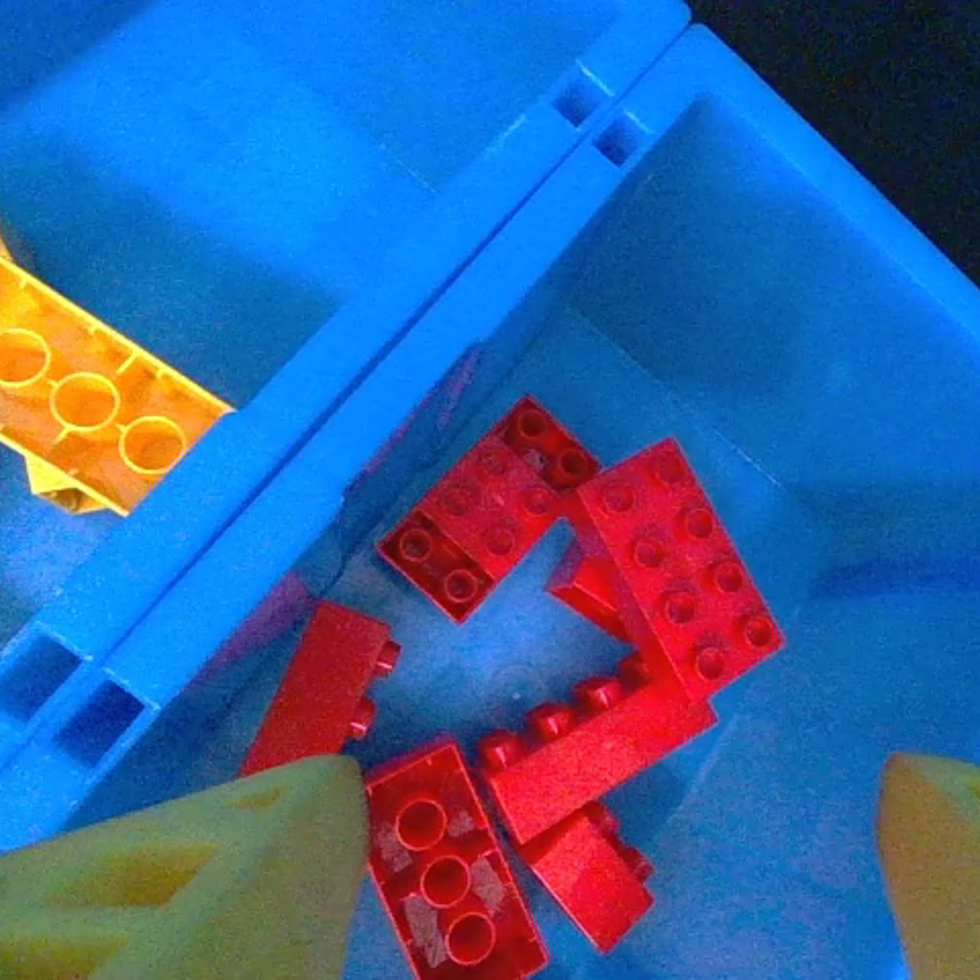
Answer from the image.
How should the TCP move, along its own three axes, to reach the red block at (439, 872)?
Estimate: 0.045 m left, 0.105 m down and 0.073 m forward.

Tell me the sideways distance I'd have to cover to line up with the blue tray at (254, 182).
Approximately 0.110 m left.

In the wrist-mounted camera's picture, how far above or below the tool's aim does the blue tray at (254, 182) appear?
It's 0.052 m up.

